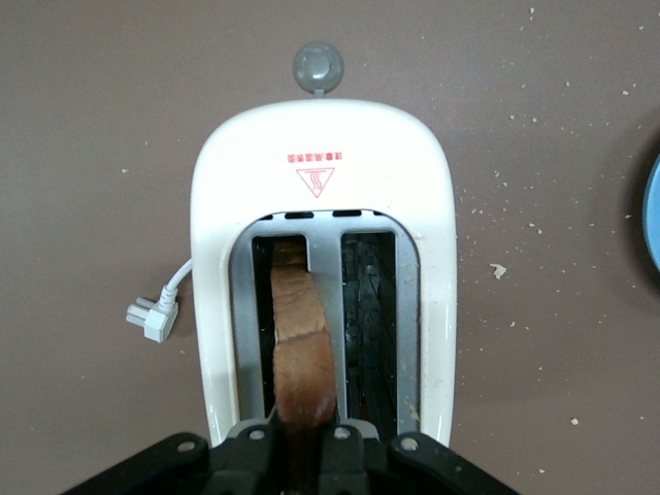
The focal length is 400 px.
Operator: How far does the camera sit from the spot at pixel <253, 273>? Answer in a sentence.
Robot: The estimated depth of the spot at pixel <253, 273> from the camera is 0.188 metres.
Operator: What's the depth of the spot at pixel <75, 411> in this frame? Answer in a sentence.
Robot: From the viewpoint of this photo, the spot at pixel <75, 411> is 0.367 metres away.
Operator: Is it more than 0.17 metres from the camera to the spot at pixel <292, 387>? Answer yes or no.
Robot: No
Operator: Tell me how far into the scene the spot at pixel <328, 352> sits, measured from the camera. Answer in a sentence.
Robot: In this image, the depth of the spot at pixel <328, 352> is roughly 0.129 metres.
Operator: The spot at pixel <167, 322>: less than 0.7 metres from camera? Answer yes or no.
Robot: Yes
